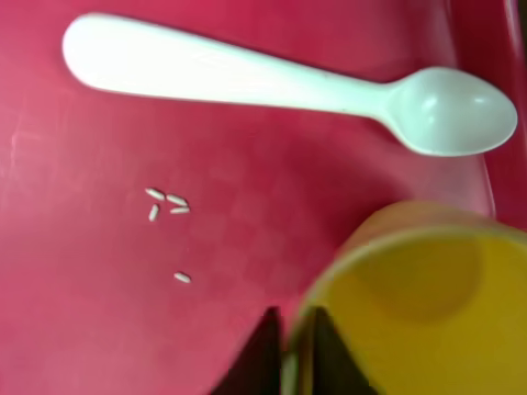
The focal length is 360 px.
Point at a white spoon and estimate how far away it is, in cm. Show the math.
Pixel: (276, 89)
Edges: (62, 53), (516, 123)
Span in pixels = √((516 − 62)² + (123 − 53)²) = 459 px
True span ≈ 15.9 cm
Distance from the camera = focal length × true span ÷ span in pixels = 360 × 15.9 ÷ 459 = 12.5 cm
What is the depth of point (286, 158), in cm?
13.7
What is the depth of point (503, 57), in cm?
13.0
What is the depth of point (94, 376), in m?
0.148
